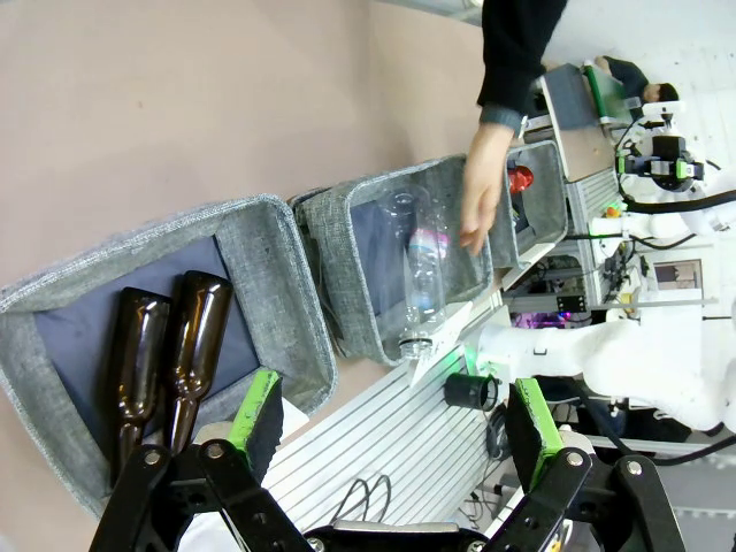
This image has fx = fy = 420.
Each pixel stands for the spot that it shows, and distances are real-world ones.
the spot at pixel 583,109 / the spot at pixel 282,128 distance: 173.1 centimeters.
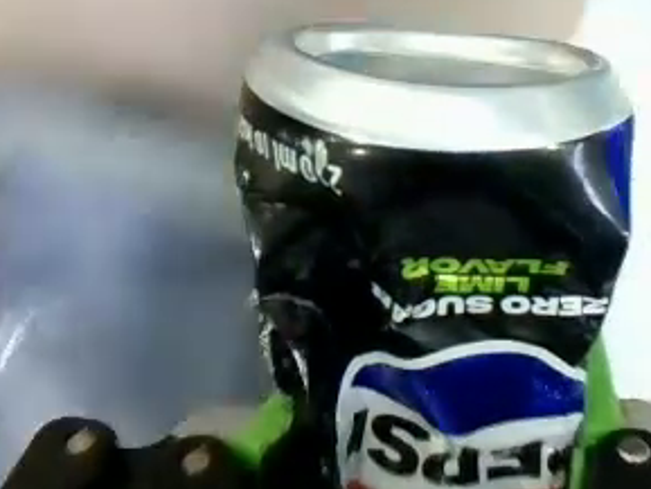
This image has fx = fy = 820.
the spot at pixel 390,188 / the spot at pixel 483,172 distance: 1.1 centimeters.
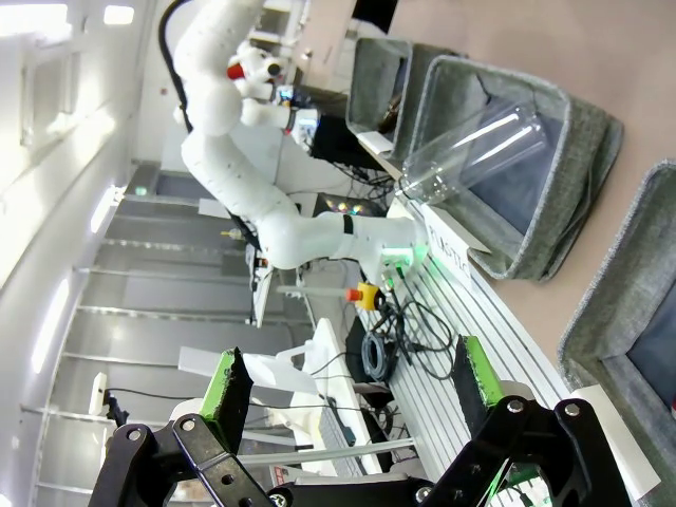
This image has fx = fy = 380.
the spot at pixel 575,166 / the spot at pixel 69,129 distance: 358.4 centimeters.
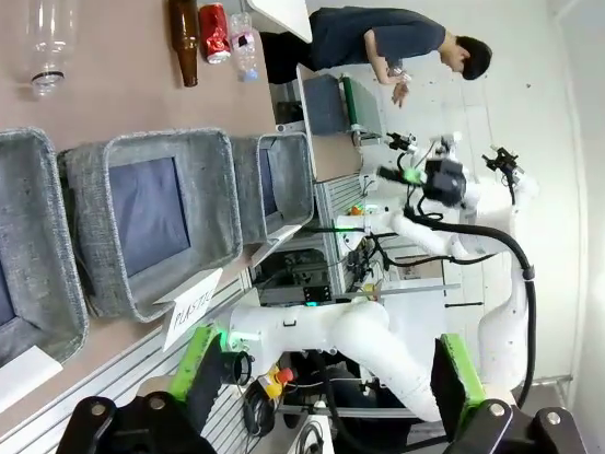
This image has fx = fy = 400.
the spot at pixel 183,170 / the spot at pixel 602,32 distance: 319.8 centimeters.
